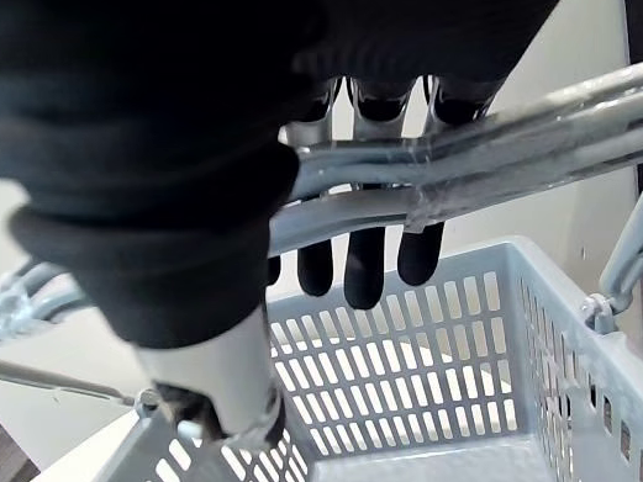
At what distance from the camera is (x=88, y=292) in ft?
0.234

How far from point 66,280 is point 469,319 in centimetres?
29.0

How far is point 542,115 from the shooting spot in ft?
0.313

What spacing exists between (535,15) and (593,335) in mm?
149

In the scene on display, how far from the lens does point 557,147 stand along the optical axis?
3.90 inches

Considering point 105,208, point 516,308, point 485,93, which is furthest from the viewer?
point 516,308

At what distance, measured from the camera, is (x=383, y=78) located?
0.074 meters

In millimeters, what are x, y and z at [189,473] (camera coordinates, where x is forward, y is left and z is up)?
(250, 90, -159)

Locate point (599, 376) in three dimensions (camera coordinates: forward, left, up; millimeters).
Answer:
(165, -120, -59)

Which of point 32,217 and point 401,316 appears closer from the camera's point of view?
point 32,217

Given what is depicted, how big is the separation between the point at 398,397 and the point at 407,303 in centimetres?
10.4

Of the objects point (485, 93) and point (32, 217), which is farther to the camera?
point (485, 93)

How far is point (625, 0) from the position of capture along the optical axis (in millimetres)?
559

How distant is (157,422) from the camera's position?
24.1cm

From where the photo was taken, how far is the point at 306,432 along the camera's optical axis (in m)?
0.374

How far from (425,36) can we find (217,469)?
1.019 feet

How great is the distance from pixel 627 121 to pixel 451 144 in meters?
0.041

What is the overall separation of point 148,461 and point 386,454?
234 mm

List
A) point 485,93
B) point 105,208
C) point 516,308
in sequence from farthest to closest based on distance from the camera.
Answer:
1. point 516,308
2. point 485,93
3. point 105,208

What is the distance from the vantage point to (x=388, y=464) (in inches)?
14.22

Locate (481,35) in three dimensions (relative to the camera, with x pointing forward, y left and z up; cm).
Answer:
(6.7, -2.8, 3.6)

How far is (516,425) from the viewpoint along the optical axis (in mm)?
342
